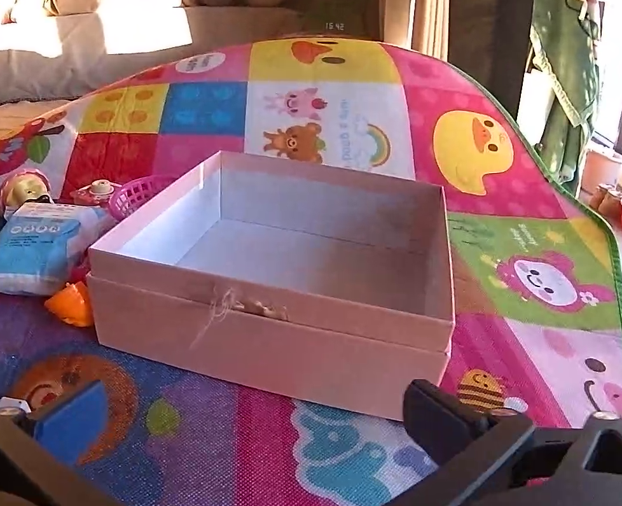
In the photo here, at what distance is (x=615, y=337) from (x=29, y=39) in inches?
63.10

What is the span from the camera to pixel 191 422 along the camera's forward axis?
227 mm

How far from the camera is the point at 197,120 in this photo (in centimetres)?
52.7

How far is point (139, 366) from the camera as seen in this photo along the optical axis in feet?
0.848

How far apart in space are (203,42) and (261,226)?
0.955 metres

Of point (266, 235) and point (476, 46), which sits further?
point (476, 46)

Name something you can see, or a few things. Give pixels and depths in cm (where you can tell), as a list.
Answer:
- small doll (19,193): 36.9 cm
- colourful play mat (184,451): 21.1 cm
- pink basket (133,196)
- orange toy (73,305): 25.7 cm
- blue-and-white packet (38,247): 29.2 cm

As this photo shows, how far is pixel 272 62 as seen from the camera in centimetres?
60.0

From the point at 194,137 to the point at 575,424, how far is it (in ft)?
1.522

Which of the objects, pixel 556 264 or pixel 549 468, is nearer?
pixel 549 468

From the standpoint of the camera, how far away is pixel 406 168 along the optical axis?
0.548 meters

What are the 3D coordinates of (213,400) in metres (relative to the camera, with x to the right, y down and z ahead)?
(-0.052, 0.079, 0.244)

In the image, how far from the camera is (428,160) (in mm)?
555

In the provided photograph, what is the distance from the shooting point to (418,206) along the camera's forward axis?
38.6 centimetres

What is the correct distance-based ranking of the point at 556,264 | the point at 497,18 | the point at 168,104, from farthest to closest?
the point at 497,18 → the point at 168,104 → the point at 556,264

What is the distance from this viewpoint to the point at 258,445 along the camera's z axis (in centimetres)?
22.0

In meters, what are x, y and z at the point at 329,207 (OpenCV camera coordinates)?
(0.016, -0.039, 0.407)

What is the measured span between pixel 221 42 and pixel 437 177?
2.846ft
